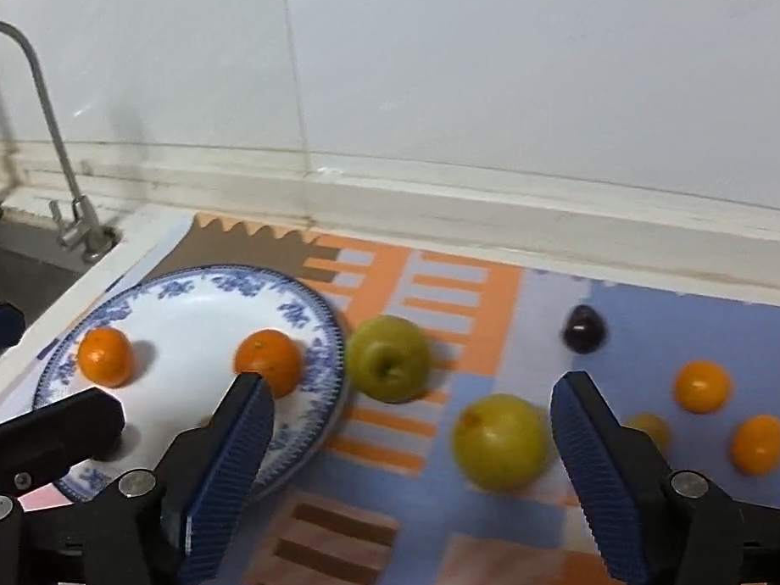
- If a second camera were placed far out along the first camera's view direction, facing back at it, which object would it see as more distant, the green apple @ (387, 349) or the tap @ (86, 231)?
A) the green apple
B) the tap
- A
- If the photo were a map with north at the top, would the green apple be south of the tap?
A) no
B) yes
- B
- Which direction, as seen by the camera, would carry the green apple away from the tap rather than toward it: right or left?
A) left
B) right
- B
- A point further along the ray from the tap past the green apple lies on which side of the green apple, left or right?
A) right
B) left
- A
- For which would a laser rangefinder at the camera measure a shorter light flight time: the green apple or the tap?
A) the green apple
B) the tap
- A
